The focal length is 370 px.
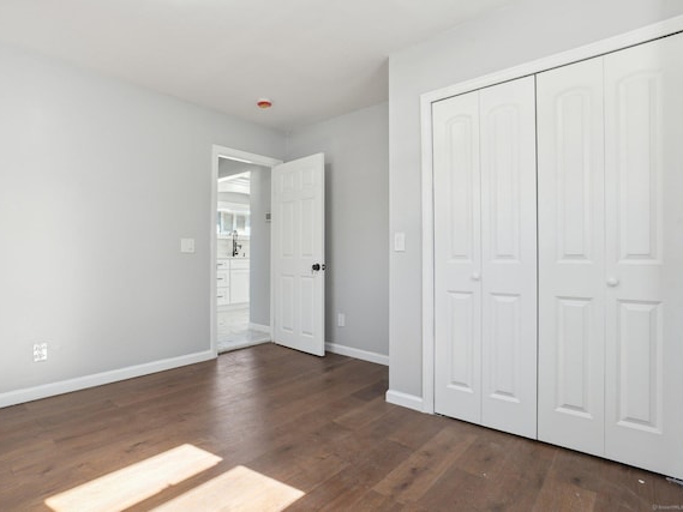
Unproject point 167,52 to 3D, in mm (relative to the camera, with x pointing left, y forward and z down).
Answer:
(1268, 2668, -1486)

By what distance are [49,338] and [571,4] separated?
13.0 feet

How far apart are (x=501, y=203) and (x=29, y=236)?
3215 millimetres

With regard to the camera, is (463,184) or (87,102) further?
(87,102)

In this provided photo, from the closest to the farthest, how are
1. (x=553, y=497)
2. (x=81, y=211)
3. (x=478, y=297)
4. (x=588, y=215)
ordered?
(x=553, y=497) < (x=588, y=215) < (x=478, y=297) < (x=81, y=211)

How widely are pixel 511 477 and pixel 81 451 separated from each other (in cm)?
219

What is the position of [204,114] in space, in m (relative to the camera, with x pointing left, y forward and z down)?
(1.37, 3.67, -1.42)

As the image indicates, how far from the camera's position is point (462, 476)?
1763 millimetres

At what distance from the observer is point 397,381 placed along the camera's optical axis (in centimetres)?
265

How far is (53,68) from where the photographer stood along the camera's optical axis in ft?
8.95

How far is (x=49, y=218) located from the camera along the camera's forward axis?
8.89 ft

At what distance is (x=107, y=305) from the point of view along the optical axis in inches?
118

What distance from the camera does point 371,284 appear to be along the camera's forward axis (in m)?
3.76

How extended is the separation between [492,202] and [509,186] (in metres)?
0.12

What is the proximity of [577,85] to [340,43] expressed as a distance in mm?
1503

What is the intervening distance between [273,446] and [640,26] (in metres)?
2.80

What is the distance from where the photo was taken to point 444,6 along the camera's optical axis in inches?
86.9

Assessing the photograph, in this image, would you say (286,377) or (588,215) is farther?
(286,377)

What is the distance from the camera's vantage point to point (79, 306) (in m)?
2.85

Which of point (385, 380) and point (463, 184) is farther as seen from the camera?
point (385, 380)

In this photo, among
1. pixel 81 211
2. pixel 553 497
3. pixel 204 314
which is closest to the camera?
pixel 553 497

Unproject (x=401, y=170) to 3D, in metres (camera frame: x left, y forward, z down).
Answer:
(-0.42, 2.63, -0.60)

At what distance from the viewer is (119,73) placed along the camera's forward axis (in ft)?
9.78
